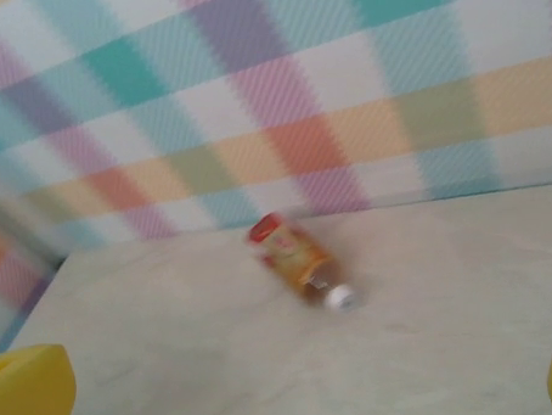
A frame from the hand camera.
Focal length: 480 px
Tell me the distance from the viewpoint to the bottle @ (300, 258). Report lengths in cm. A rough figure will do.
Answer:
58 cm
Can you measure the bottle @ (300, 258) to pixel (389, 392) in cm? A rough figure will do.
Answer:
18 cm
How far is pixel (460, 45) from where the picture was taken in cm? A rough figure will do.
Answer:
47 cm
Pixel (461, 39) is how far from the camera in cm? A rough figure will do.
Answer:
46 cm
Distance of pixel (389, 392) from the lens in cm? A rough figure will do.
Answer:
49 cm
